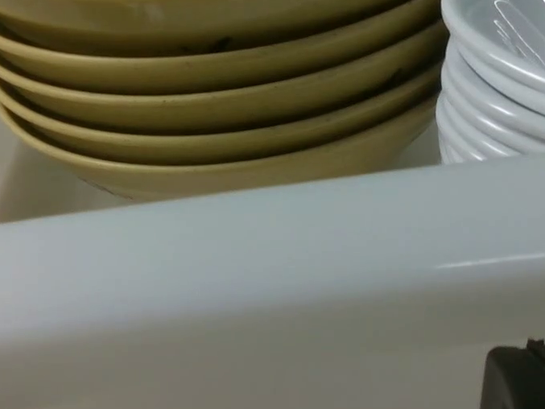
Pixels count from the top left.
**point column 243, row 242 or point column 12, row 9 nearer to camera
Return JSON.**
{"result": "point column 243, row 242"}

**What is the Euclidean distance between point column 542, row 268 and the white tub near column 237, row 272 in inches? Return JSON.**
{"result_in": 1.9}

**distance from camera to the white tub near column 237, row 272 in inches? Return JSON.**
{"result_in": 4.6}

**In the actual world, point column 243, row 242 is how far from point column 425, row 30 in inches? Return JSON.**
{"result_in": 5.8}

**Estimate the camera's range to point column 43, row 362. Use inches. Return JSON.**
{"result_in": 4.6}

